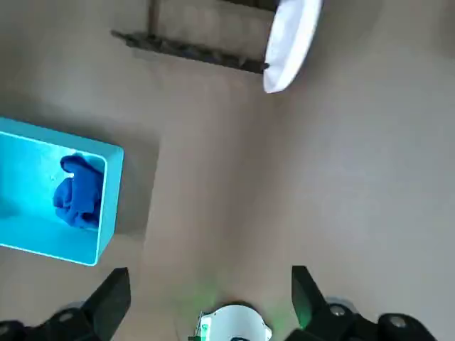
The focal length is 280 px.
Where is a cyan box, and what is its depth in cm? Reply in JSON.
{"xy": [32, 149], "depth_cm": 58.4}
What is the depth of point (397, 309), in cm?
68.3
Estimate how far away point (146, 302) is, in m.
0.711
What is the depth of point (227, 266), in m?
0.663
